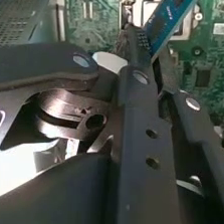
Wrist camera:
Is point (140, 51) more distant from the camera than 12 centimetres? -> Yes.
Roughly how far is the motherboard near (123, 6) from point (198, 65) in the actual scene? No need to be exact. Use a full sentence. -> A straight line from the motherboard near (123, 6) to point (198, 65) would be 10 centimetres long.
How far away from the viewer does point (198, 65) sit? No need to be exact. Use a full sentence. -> Relative to the camera, point (198, 65) sits at a depth of 39 centimetres.
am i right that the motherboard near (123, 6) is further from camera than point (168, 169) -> Yes.
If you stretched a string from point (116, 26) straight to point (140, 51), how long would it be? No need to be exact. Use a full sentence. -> Measured point to point, point (116, 26) and point (140, 51) are 23 centimetres apart.
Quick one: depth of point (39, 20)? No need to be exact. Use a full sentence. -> Point (39, 20) is at a depth of 29 centimetres.
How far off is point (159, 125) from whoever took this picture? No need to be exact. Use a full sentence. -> By my estimate, point (159, 125) is 10 centimetres from the camera.
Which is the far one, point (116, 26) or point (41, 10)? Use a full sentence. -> Of point (116, 26) and point (41, 10), the more distant from the viewpoint is point (116, 26).
